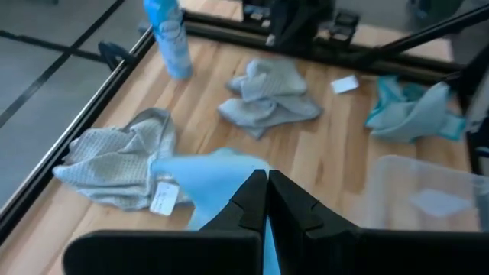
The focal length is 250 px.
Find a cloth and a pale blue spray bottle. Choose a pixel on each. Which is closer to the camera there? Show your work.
Cloth: at (273, 103), depth ≈ 48.3 cm
Pale blue spray bottle: at (179, 65), depth ≈ 53.6 cm
Comparison: 48.3 < 53.6
Closer: cloth
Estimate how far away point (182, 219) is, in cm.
40.9
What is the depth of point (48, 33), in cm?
200.7
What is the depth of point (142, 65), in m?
0.59
